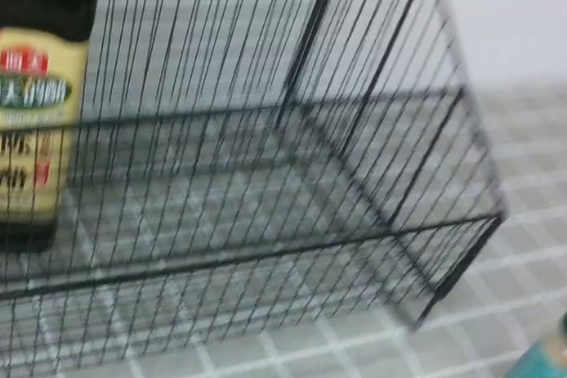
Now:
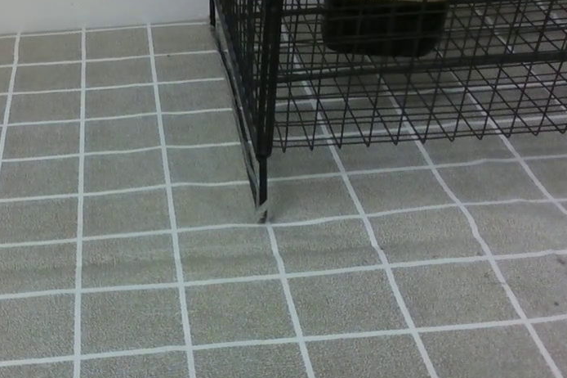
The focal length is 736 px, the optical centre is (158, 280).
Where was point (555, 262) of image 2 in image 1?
out of view
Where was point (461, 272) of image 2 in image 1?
out of view
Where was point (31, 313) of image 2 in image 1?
out of view
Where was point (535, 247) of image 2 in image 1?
out of view
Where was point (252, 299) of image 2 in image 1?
out of view
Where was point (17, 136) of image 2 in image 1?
out of view
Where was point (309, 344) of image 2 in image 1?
out of view
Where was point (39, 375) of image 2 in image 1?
out of view
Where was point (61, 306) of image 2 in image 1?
out of view
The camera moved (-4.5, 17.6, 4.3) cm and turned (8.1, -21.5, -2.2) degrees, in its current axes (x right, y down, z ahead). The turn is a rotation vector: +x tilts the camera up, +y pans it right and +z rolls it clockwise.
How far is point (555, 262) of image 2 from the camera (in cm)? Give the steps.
In image 1: out of view, so can't triangulate
Depth by eye ~ 34.5 cm
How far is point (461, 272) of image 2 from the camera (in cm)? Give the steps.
In image 1: out of view, so can't triangulate
Depth by eye ~ 34.2 cm
